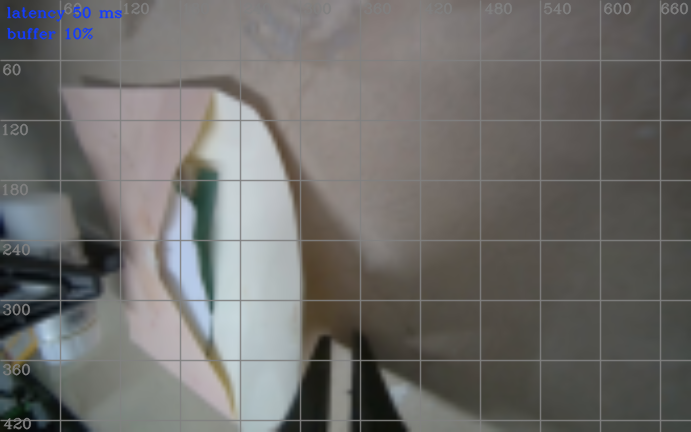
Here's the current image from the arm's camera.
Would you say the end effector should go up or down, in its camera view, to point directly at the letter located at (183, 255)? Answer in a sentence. I'd say up.
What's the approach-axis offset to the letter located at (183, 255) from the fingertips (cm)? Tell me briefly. Around 4.3 cm to go.
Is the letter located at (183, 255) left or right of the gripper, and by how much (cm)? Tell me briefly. 8.1 cm left.
